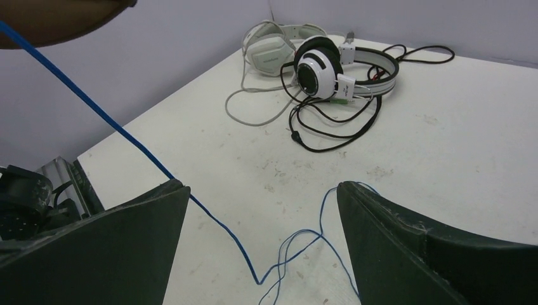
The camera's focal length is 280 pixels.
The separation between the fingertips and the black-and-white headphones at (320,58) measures 41.4 cm.
